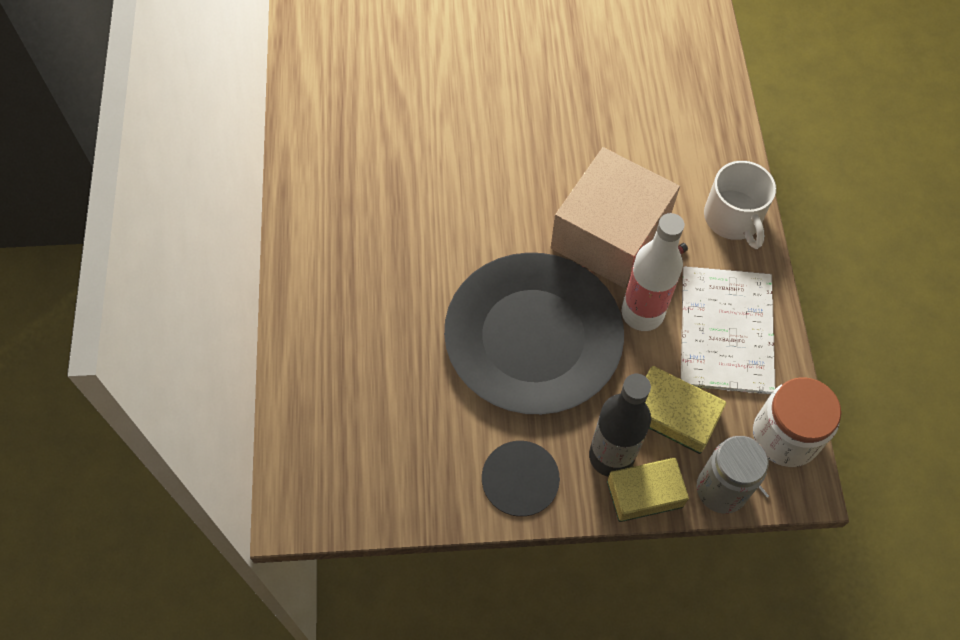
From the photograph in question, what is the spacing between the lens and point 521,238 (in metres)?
1.505

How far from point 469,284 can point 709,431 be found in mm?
380

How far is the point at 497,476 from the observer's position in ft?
4.399

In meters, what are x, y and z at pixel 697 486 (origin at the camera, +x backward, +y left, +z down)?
(-1.330, -0.277, 0.212)

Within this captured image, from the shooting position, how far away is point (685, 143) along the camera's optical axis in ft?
5.189

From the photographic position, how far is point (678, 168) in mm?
1561

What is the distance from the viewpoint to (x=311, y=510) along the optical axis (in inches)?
52.09

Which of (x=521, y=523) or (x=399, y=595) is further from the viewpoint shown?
(x=399, y=595)

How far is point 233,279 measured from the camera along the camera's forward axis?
4.223 feet

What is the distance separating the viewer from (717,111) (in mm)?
1609

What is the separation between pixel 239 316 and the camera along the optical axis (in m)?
1.313

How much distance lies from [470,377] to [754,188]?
505 millimetres

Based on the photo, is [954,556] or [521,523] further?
[954,556]

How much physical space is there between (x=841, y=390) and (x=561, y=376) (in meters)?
0.911

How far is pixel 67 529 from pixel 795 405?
1.357 m

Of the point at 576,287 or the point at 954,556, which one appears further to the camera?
the point at 954,556

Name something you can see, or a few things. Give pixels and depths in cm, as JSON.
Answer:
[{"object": "box", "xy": [612, 215], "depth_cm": 141.6}, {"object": "book", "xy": [727, 330], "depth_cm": 143.1}]

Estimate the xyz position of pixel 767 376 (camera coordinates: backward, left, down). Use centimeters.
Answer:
(-140.0, -38.5, 7.6)
